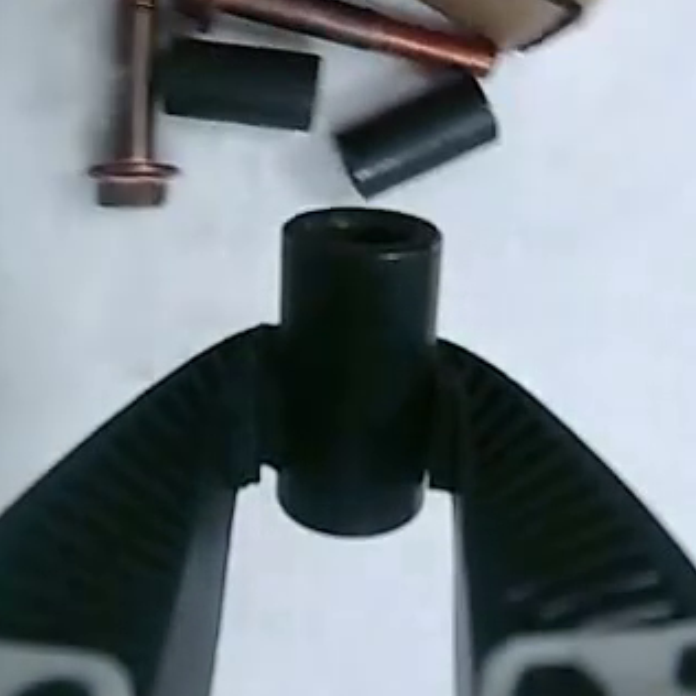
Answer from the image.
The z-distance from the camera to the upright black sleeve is 12 cm.
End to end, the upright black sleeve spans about 4 cm.
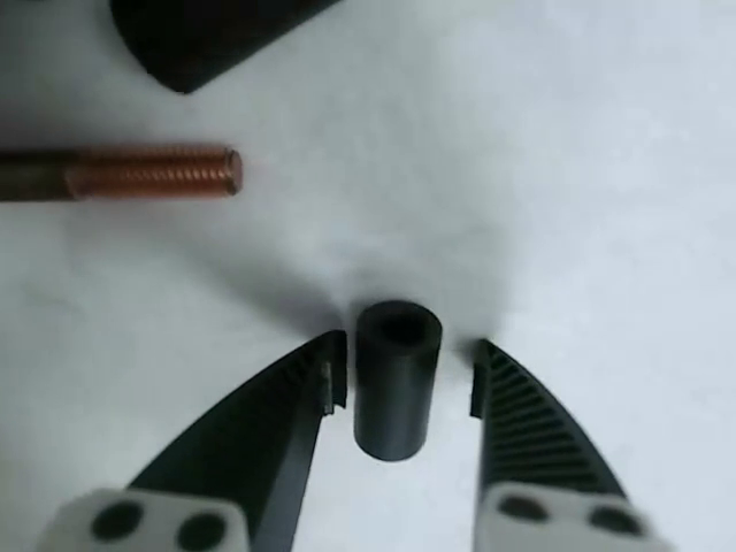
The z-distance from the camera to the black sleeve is 11 cm.
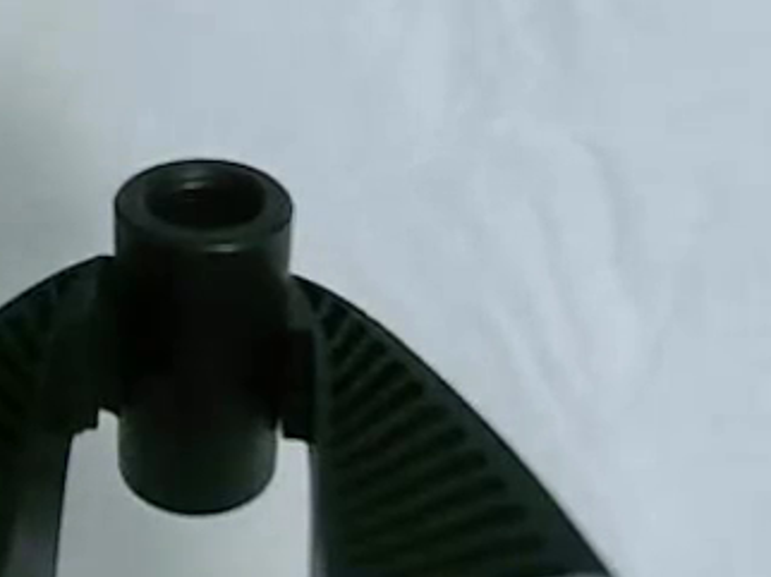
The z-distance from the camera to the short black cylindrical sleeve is 12 cm.
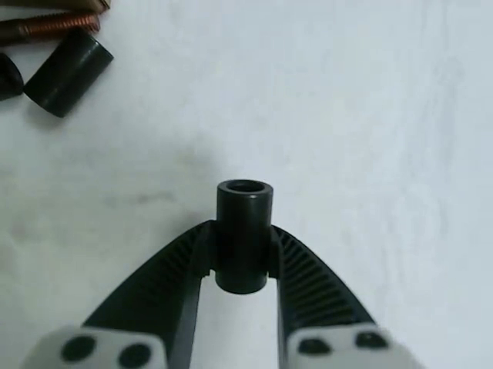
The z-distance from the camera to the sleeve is 12 cm.
